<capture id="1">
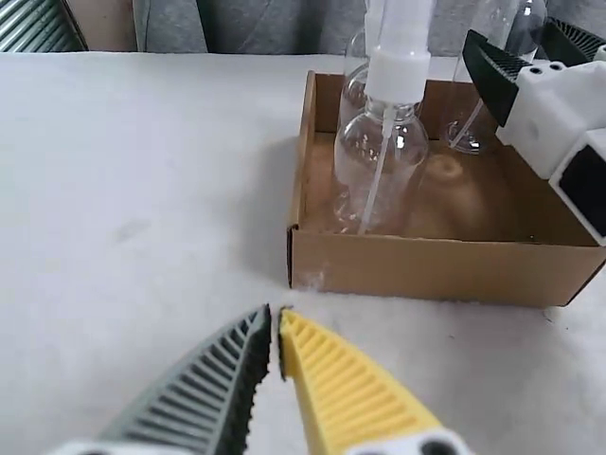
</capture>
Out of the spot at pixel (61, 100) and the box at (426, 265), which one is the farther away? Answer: spot at pixel (61, 100)
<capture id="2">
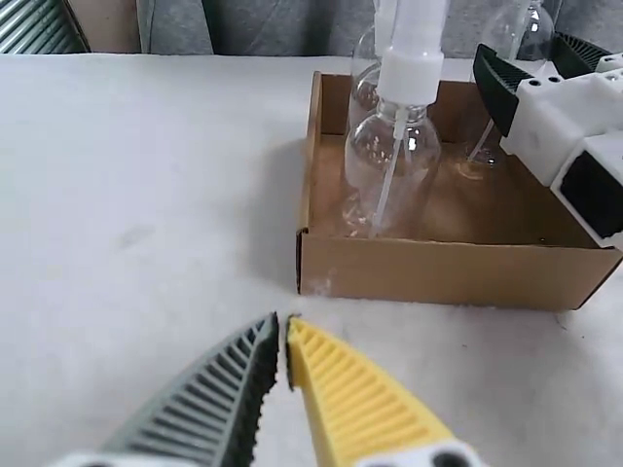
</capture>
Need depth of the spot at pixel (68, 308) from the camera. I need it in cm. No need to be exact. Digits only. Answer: 24
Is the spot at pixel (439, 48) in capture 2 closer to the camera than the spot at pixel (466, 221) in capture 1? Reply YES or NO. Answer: YES.
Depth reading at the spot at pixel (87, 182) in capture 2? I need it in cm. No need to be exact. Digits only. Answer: 32
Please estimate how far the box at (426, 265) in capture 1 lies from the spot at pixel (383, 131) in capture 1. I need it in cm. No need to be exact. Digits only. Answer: 8
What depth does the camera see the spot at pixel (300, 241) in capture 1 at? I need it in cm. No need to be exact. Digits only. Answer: 21
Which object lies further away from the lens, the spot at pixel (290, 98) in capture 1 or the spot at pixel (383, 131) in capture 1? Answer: spot at pixel (290, 98) in capture 1
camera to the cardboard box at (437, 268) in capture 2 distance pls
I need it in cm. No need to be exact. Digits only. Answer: 22
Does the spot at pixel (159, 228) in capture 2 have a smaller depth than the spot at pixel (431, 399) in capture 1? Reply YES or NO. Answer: NO.
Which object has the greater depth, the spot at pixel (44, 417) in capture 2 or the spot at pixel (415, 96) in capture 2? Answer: spot at pixel (44, 417) in capture 2
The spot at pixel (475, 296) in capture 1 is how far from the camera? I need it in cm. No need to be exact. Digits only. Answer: 24
